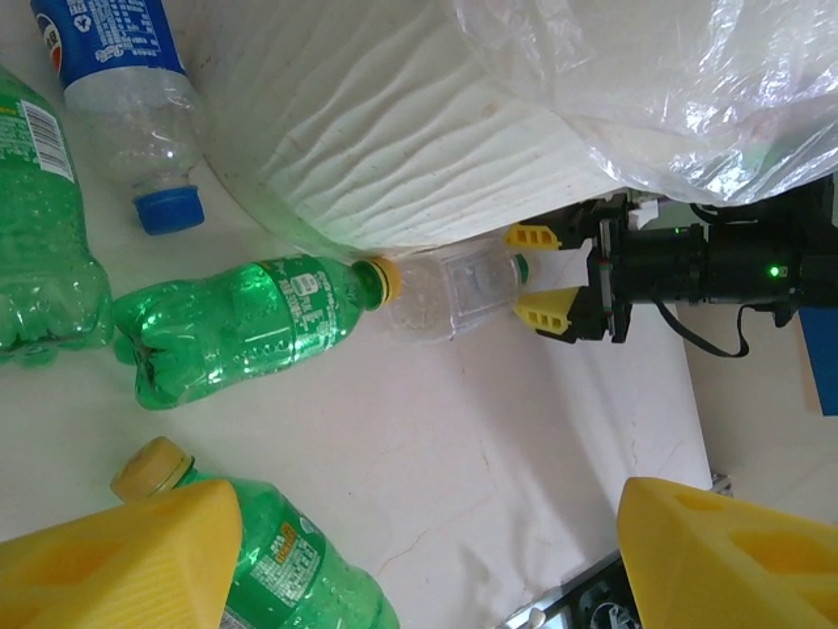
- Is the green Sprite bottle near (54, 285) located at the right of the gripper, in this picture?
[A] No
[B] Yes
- A
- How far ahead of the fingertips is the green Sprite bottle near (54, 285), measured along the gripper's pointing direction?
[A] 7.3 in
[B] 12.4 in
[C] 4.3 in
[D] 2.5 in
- C
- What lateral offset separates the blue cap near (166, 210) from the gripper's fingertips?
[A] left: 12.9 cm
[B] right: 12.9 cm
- A
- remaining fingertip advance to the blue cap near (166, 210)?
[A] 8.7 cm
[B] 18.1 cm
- B
